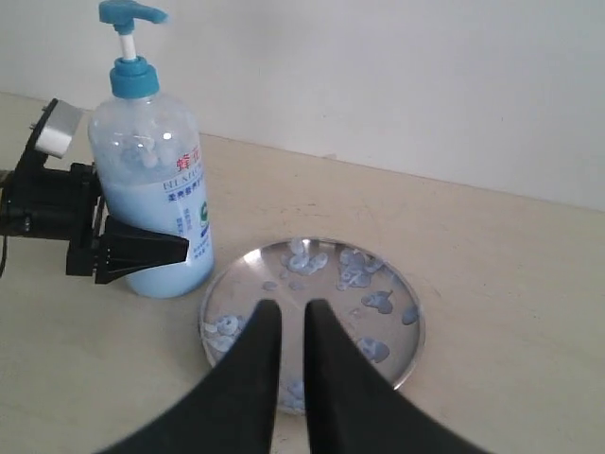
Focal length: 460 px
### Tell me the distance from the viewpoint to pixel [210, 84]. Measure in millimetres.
around 682 millimetres

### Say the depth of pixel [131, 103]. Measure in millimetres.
around 367 millimetres

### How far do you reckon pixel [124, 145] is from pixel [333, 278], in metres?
around 0.239 metres

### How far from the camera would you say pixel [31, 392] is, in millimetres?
around 373 millimetres

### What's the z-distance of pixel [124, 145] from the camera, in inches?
around 14.6 inches

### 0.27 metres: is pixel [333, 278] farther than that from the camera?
yes

